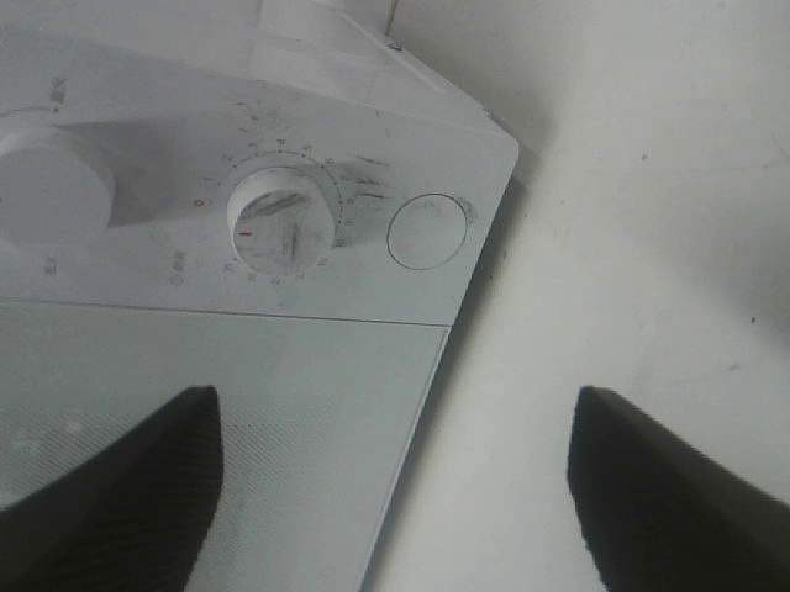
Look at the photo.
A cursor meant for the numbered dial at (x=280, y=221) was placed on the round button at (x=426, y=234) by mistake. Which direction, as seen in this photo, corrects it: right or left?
left

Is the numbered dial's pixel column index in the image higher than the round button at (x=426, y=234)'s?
no

